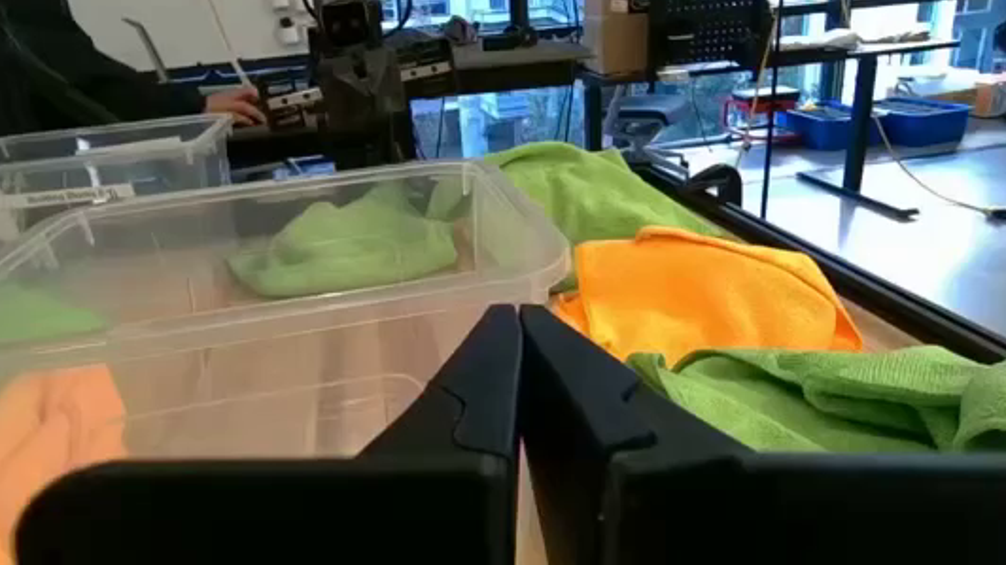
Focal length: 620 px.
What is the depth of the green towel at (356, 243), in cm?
38.2
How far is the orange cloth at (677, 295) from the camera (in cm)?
42.3
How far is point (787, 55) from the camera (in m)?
2.59
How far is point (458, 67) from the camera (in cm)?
111.1
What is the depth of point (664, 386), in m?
0.29
